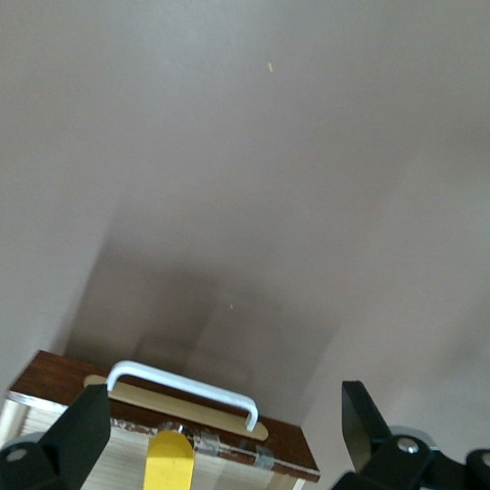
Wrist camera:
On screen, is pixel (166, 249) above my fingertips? Yes.
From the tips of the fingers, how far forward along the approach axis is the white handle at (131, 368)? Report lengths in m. About 0.23m.
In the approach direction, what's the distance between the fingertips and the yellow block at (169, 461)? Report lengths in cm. About 23cm.
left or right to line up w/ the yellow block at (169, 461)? Left.
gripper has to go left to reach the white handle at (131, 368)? Yes.
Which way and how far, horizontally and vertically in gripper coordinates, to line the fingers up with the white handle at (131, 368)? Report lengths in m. Left by 0.11m; down by 0.09m.
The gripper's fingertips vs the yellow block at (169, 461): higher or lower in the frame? Higher.
